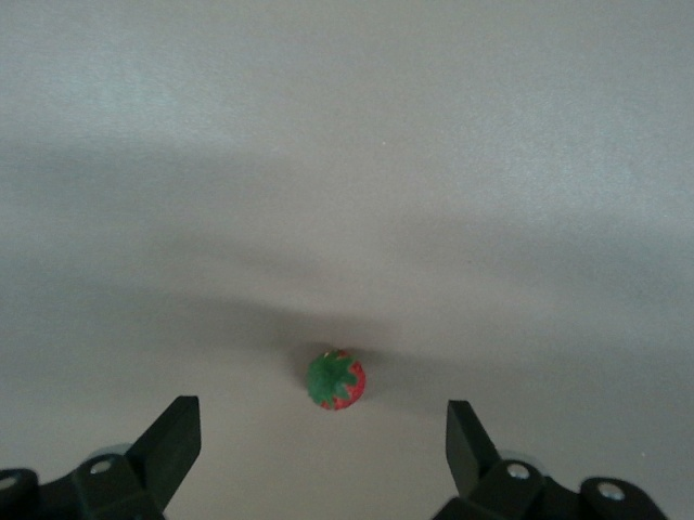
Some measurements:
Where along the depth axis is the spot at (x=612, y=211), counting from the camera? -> The camera is 22cm from the spot at (x=612, y=211).
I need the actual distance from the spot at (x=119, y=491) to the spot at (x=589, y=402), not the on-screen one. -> Straight line: 24cm.
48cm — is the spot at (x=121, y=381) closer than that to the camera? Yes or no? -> Yes.
